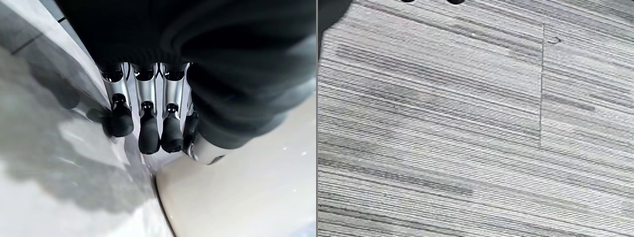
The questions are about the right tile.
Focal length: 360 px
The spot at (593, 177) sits 0.737 meters from the camera.
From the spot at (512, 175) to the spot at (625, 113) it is 0.310 meters.
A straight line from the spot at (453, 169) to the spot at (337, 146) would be 0.199 meters long.
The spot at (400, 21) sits 0.684 meters from the camera.
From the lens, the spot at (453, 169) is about 0.635 meters away.
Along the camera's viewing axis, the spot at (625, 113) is 0.818 meters out.
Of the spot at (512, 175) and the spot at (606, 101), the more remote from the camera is the spot at (606, 101).
